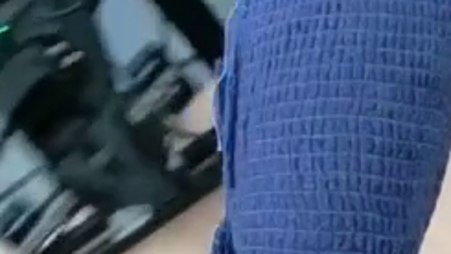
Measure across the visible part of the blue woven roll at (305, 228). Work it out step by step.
Real size: about 3.2 cm
Endpoints: (223, 217), (420, 245)
Size in pixels = sqrt((420 - 223)^2 + (245 - 217)^2) = 199 px
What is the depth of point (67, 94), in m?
0.42
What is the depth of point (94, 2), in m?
0.52
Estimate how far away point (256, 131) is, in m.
0.10
